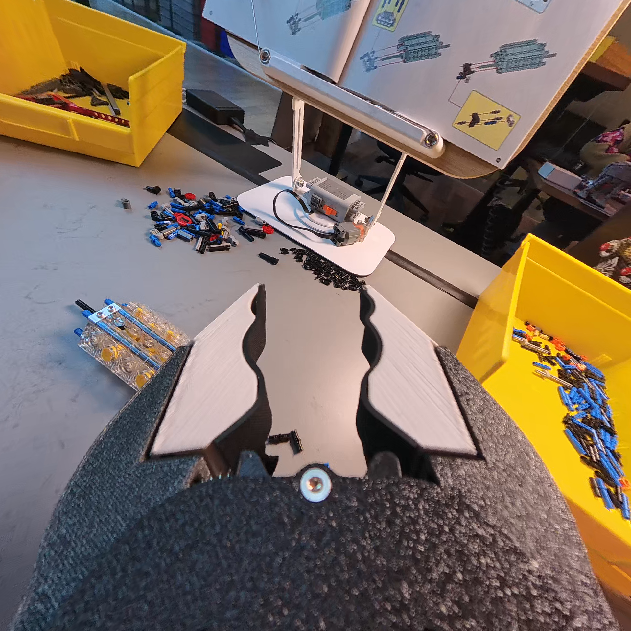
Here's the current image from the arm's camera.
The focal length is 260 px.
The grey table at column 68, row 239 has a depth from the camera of 25.9 cm.
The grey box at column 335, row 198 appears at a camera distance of 38.3 cm.
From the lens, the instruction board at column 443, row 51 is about 23.1 cm away.
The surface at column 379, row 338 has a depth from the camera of 9.7 cm.
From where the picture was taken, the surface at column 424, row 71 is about 23.8 cm away.
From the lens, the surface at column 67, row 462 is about 15.8 cm away.
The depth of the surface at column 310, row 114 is 227.9 cm.
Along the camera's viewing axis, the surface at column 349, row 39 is 24.5 cm out.
